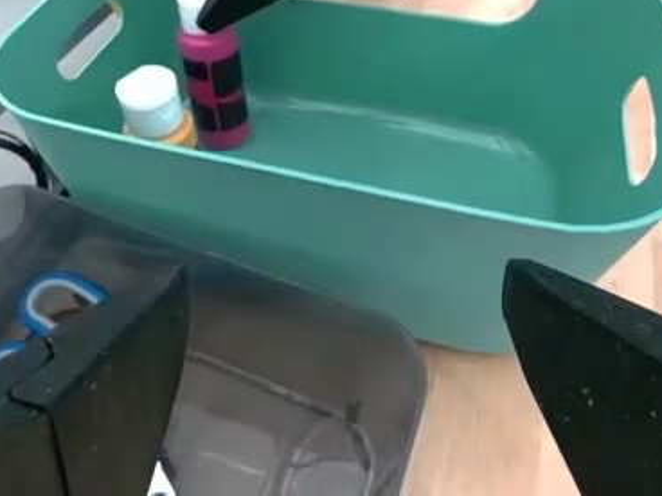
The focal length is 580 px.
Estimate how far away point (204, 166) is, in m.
0.205
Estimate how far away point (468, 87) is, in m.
0.350
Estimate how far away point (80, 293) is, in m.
0.277
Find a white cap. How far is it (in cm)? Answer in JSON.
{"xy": [146, 90], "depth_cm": 25.7}
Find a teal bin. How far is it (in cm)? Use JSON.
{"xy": [430, 164], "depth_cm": 35.5}
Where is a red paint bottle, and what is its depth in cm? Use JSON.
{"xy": [209, 49], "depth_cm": 31.7}
